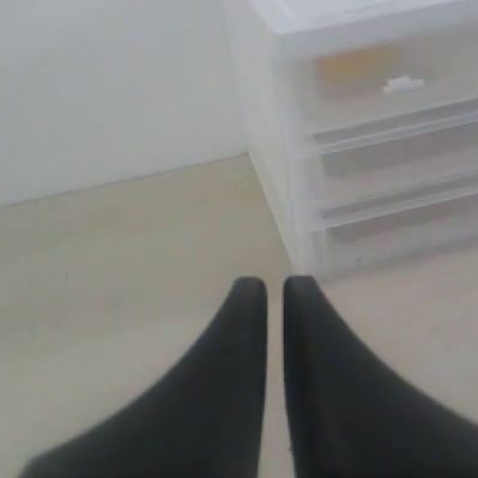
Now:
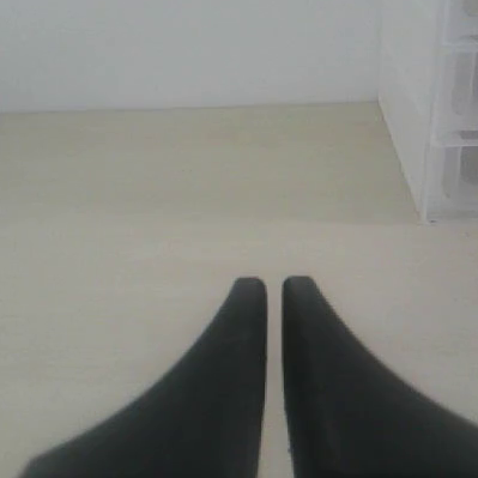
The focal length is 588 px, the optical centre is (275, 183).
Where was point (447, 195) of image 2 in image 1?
[320, 266]
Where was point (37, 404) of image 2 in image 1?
out of view
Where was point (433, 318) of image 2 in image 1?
hidden
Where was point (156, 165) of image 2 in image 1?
[38, 273]
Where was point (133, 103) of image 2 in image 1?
[1, 198]
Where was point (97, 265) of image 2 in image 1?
out of view
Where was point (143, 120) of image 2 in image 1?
[15, 215]
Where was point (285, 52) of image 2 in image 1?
[149, 124]
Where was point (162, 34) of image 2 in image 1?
[18, 128]
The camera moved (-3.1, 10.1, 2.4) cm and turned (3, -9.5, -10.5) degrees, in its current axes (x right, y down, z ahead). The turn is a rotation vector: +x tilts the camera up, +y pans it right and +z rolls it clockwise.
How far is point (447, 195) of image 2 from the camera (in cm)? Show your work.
Same point in image 1: (320, 266)
Lens distortion: small
Without the rotation = (320, 266) rotated by (-3, 9.5, 10.5) degrees = (401, 316)
Disparity in y = 316 - 195 = 121 px
Pixels from centre = 316 - 183 = 133 px
Depth = (focal length · move down - pixels from centre · move ahead) / disparity = (588 · 10.1 - 133 · 2.4) / 121 = (5938.8 - 319.2) / 121 = 5619.6 / 121 = 46.4 cm
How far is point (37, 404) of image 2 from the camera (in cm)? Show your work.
Same point in image 1: out of view, so can't triangulate
Estimated depth ≈ 33.9 cm
